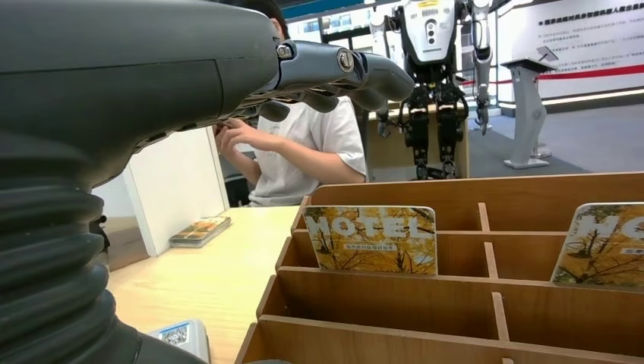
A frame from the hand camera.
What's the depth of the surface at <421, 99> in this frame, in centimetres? Approximately 165.5 centimeters.
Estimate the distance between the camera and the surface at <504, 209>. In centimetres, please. Approximately 16.5 centimeters.
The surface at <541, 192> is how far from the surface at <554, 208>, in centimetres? Approximately 1.0 centimeters.
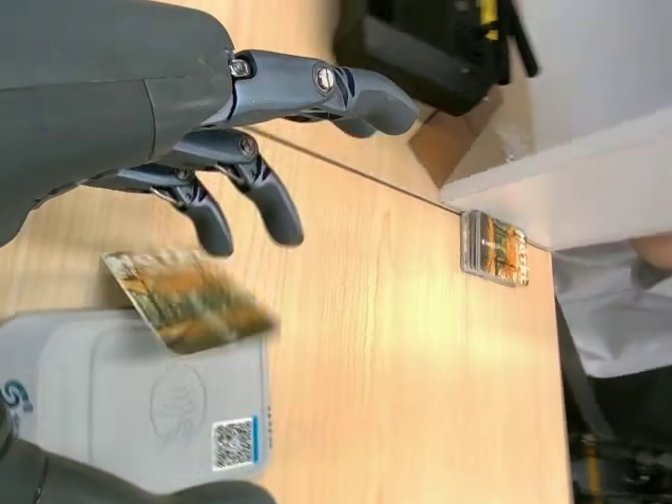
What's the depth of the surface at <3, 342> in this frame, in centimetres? Approximately 16.0 centimeters.
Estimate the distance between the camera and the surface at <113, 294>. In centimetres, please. Approximately 20.1 centimeters.
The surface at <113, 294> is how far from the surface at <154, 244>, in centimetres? Approximately 3.3 centimeters.
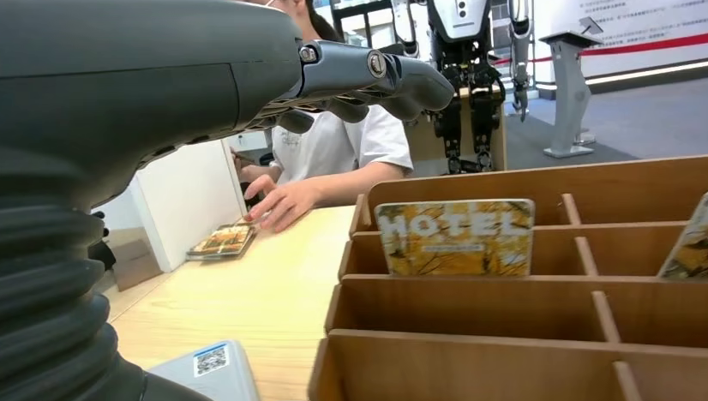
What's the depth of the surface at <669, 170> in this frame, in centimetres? Approximately 15.6 centimeters.
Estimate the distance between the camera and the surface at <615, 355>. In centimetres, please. Approximately 11.4 centimeters.
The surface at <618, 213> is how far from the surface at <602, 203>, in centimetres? Approximately 0.8 centimeters.
